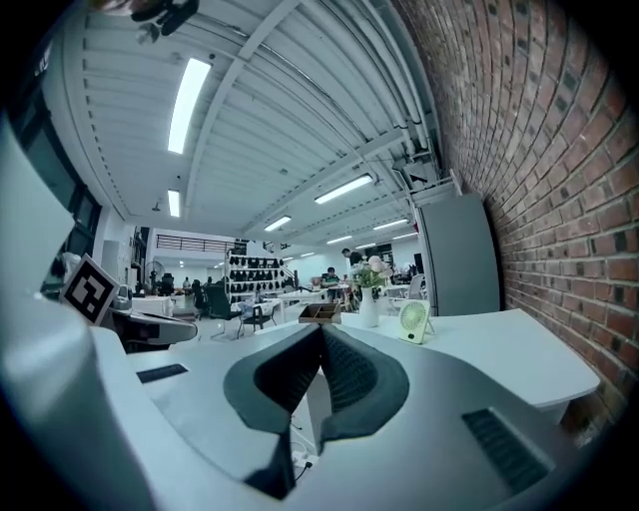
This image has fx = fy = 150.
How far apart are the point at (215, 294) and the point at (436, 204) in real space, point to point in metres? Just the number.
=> 3.26
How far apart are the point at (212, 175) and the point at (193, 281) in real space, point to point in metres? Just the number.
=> 3.19
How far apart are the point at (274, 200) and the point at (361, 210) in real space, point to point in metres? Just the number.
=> 2.31
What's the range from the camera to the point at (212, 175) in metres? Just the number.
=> 2.21
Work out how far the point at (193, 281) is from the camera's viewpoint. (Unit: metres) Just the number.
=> 3.59
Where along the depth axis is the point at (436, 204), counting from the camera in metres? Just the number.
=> 1.01
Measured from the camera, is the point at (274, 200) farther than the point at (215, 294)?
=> Yes
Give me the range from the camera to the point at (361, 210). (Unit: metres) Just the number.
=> 4.01
